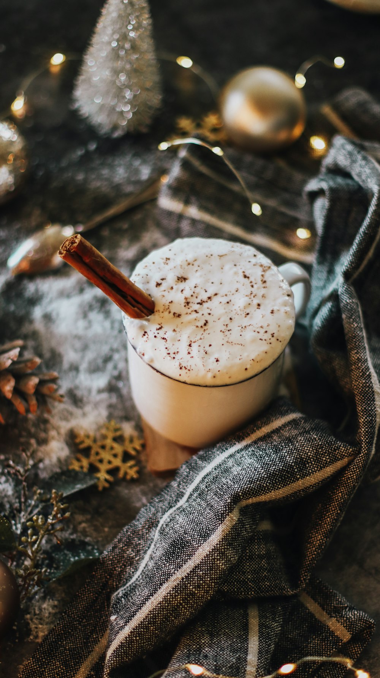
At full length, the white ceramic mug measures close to one hundred five millimetres.
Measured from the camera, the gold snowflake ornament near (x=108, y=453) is four hundred forty millimetres away.
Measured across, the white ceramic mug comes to seventy millimetres.
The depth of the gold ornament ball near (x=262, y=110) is five hundred twenty millimetres.
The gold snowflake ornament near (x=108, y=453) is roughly thirty-eight millimetres across.
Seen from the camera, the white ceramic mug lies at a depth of three hundred eighty-two millimetres.
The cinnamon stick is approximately thirteen millimetres in width.
